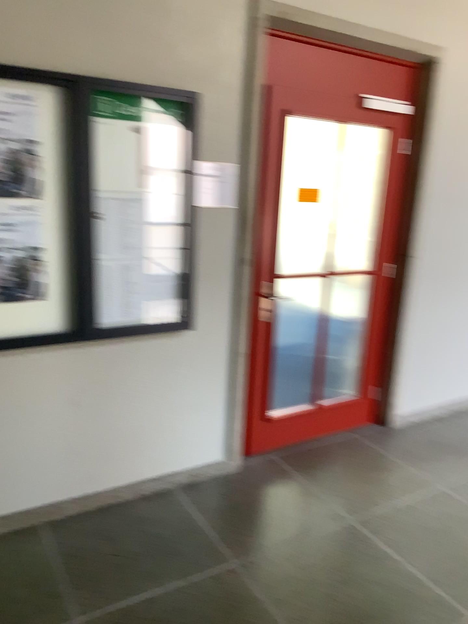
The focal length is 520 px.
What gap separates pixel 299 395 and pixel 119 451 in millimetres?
1301

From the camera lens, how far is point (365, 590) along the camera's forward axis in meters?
2.13

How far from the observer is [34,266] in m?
2.22

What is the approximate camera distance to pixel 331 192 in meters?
3.01

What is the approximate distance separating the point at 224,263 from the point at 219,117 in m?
0.74

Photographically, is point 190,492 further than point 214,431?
No

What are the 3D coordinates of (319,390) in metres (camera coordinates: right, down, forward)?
(0.60, 0.59, 3.62)

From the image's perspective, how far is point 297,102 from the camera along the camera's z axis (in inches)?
107

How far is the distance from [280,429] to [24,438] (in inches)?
59.2

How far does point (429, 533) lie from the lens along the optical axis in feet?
8.26

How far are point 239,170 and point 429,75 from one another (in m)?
1.46

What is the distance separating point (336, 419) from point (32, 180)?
94.2 inches

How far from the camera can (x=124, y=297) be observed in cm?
246

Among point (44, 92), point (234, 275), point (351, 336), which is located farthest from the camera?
point (351, 336)

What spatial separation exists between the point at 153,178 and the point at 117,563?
5.61 ft

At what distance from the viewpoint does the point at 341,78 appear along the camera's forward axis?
2.89m

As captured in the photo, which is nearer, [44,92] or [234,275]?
[44,92]

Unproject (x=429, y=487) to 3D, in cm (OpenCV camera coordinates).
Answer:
(110, 103, 291)

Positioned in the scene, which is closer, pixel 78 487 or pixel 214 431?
pixel 78 487

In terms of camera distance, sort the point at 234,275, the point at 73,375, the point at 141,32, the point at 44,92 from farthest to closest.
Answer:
the point at 234,275, the point at 73,375, the point at 141,32, the point at 44,92

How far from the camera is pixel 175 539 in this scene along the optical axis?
7.81 ft

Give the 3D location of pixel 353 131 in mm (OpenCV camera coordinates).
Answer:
(735, -1059, 3160)

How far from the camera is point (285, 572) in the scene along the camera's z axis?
221 cm
